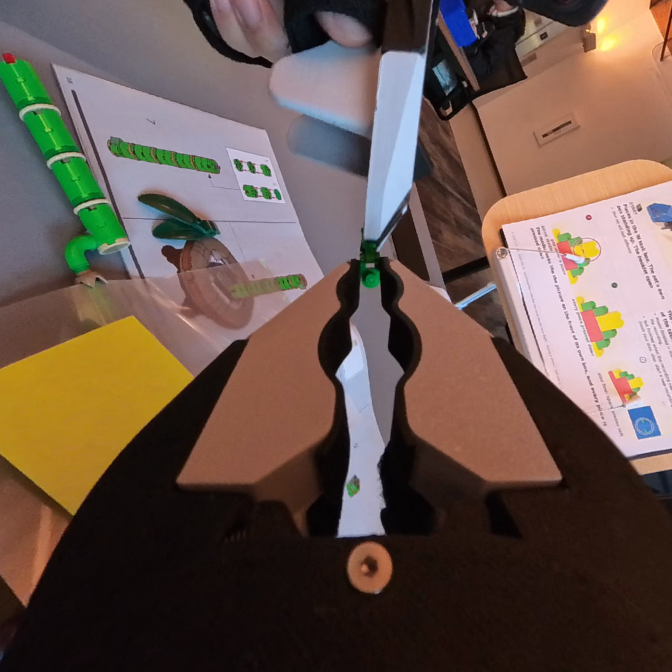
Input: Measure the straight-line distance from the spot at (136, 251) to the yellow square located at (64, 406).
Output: I'd say 0.111 m.
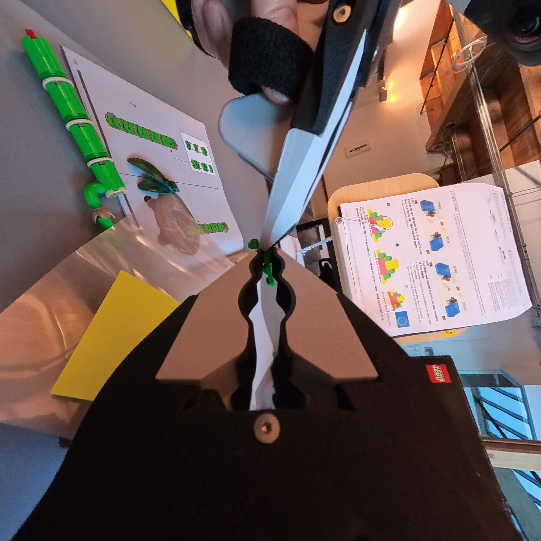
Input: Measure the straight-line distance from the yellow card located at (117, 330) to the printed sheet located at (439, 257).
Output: I'd say 0.541 m.
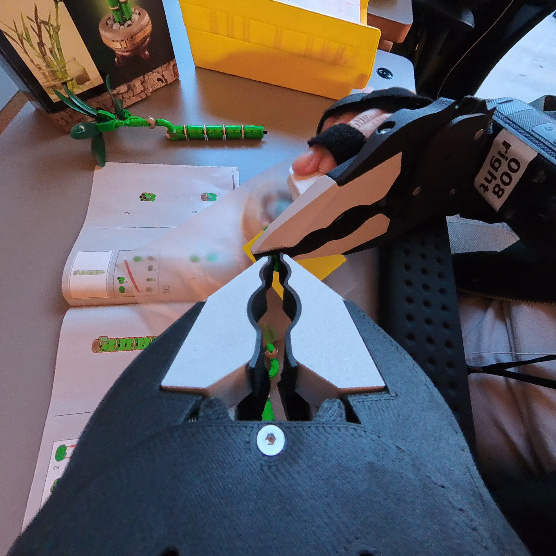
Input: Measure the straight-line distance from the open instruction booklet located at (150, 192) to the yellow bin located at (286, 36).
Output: I'd say 0.296 m.
